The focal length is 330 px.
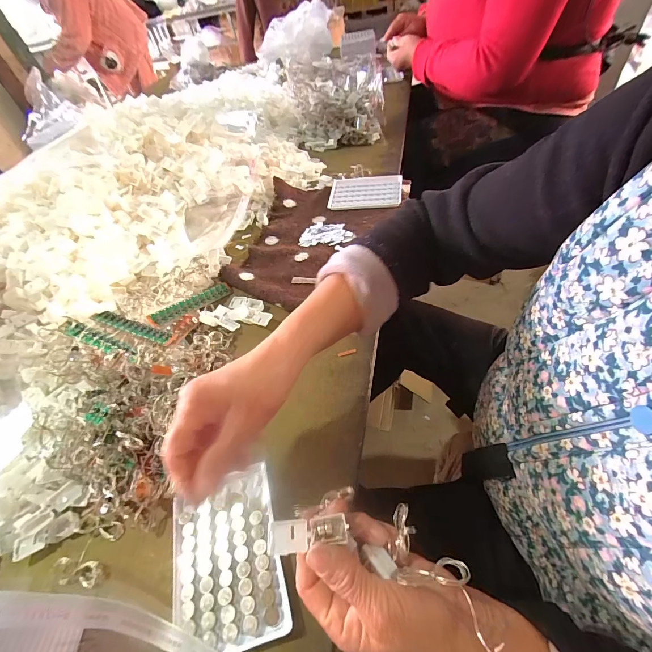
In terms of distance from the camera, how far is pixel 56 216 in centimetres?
53.9

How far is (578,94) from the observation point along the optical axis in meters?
0.886

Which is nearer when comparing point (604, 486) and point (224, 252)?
point (604, 486)

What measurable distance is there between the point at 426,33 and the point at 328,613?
1497 mm

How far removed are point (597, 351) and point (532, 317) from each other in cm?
6.9

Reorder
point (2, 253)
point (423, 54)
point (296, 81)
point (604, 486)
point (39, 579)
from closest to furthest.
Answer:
point (604, 486), point (39, 579), point (2, 253), point (296, 81), point (423, 54)

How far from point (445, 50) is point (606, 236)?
94.3 cm

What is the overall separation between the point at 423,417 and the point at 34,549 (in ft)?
3.145

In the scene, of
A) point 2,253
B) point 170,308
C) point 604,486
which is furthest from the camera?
point 2,253

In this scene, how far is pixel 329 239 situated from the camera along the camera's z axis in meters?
0.538

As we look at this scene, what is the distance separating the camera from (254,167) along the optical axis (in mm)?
637

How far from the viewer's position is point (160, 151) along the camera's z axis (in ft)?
2.062

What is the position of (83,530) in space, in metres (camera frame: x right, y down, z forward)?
(-0.235, 0.199, 0.316)

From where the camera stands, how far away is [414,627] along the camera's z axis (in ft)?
0.640

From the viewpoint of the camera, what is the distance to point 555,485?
0.237 metres

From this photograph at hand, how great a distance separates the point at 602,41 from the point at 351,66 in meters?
0.723

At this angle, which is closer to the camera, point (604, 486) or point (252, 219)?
point (604, 486)

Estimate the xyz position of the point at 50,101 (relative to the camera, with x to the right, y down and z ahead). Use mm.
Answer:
(-788, -641, 932)

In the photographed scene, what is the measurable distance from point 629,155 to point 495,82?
854 mm

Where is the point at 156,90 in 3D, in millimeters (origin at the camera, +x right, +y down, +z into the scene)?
(-890, -1238, 1715)

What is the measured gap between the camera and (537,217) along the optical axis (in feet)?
0.803

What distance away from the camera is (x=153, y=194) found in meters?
0.615
